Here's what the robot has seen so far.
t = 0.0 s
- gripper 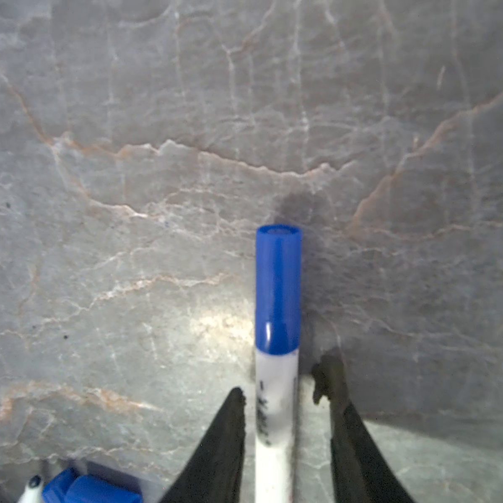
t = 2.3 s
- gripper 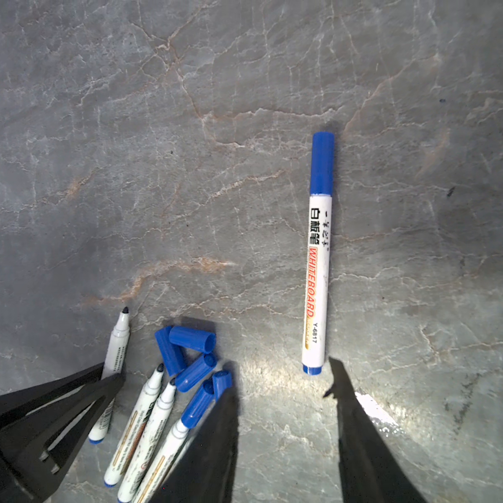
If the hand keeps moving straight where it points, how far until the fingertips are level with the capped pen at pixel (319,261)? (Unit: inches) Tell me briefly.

Around 3.2 in forward.

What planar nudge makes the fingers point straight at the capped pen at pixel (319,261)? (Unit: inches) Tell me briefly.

About 0.8 in to the right and 0.1 in up.

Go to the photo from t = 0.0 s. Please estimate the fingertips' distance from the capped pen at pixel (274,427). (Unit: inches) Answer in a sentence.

It measures 0.3 in.

